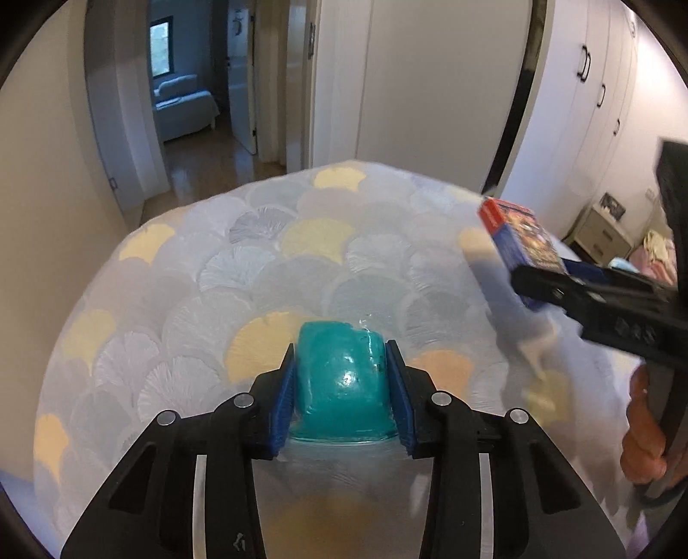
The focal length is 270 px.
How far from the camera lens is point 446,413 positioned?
0.227 ft

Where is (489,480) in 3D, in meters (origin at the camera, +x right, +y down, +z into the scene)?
(0.084, 0.112, 0.103)

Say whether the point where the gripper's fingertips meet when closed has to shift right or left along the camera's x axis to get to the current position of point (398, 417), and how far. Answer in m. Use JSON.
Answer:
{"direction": "right", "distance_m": 0.019}

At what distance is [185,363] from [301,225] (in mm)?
140

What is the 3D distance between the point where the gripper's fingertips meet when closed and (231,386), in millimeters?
66

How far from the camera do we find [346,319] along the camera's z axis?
0.166 meters

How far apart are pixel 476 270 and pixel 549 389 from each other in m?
0.119

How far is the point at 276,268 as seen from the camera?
0.185 m

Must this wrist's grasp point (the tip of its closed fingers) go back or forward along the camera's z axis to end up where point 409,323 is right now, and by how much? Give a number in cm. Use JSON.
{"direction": "forward", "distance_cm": 3.9}

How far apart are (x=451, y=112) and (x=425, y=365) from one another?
25.25 inches

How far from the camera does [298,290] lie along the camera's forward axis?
0.577 ft

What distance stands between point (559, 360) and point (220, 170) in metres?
2.343

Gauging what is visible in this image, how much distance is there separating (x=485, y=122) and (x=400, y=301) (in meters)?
0.542

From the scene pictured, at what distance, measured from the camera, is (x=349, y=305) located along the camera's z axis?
0.173 metres

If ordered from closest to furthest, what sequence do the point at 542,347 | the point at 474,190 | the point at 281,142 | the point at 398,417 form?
the point at 398,417
the point at 542,347
the point at 474,190
the point at 281,142

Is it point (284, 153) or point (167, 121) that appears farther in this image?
point (167, 121)

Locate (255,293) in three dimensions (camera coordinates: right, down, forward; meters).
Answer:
(-0.059, 0.006, 0.170)

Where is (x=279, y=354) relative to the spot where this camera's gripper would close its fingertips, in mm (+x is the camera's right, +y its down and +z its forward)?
(-37, 5, 16)

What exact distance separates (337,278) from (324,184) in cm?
12.0

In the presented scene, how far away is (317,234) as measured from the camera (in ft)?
0.693

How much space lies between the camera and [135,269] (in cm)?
16.7

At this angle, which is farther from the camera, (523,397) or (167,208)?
(167,208)

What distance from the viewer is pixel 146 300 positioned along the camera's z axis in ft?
0.504

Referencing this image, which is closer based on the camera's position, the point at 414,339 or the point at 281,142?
the point at 414,339

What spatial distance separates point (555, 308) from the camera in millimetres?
191

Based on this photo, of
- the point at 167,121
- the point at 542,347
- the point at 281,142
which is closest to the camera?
the point at 542,347

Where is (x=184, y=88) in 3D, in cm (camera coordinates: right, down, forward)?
(-239.5, -295.0, 256.9)
